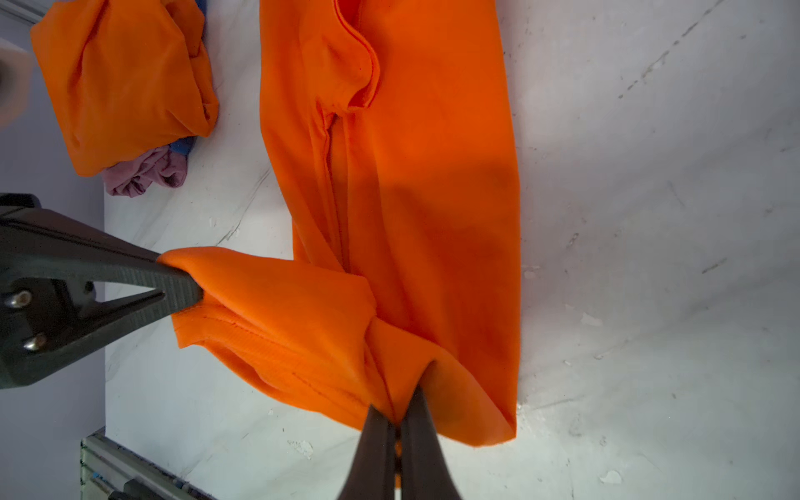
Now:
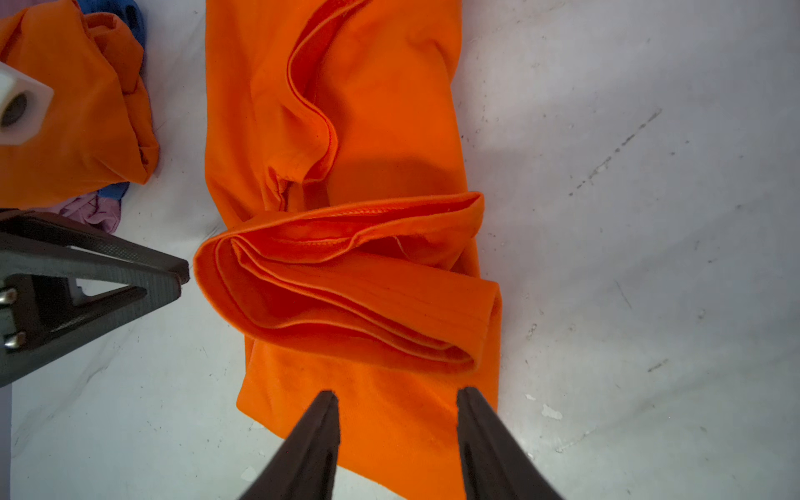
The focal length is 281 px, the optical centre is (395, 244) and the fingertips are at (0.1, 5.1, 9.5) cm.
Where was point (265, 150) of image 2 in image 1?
[312, 87]
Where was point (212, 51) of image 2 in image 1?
[266, 2]
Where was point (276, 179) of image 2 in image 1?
[322, 113]
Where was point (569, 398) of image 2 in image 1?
[611, 305]
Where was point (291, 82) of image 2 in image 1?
[337, 7]
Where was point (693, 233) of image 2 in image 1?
[765, 122]
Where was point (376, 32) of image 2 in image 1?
out of view
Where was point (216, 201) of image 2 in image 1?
[267, 144]
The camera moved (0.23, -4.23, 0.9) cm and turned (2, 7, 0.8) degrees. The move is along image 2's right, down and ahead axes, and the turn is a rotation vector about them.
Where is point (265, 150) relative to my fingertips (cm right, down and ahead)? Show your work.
Match in image 1: (312, 87)
Lens distortion: small, but non-square pixels can throw off triangulation
Estimated depth ≈ 21.0 cm
Right of the camera ≈ -9.7 cm
Down from the camera ≈ -6.5 cm
From the fingertips = (right, down, depth) - fingertips = (-9.7, -6.5, 21.0) - (0.1, 5.1, 9.5) = (-9.8, -11.6, 11.5) cm
Between the fingers? no
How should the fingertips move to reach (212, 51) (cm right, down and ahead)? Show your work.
Match in image 1: (266, 2)
Lens distortion: small, but non-square pixels can throw off triangulation
Estimated depth ≈ 21.6 cm
Right of the camera ≈ -14.1 cm
Down from the camera ≈ -13.8 cm
From the fingertips = (right, down, depth) - fingertips = (-14.1, -13.8, 21.6) - (0.1, 5.1, 9.5) = (-14.2, -18.9, 12.1) cm
Between the fingers? no
